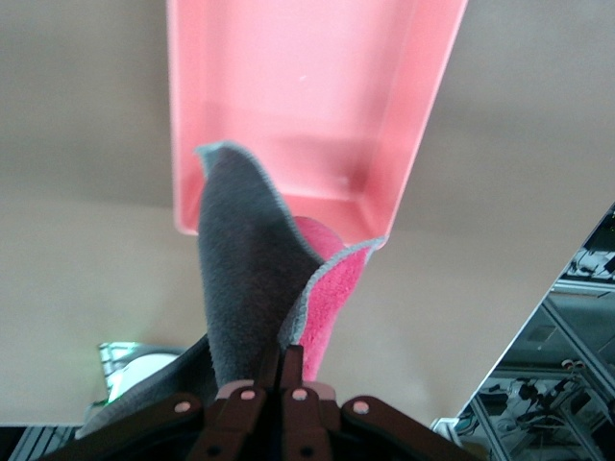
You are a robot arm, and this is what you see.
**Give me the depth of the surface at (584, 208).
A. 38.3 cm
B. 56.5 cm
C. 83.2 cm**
B.

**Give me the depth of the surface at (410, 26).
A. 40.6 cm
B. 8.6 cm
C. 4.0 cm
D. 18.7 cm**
A.

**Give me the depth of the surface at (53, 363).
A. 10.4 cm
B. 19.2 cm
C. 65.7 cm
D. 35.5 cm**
C.

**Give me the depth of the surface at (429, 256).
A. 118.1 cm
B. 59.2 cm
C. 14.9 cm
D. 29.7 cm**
B.

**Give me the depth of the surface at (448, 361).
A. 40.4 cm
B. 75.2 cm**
B.

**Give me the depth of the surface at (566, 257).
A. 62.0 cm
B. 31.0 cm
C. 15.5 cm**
A.

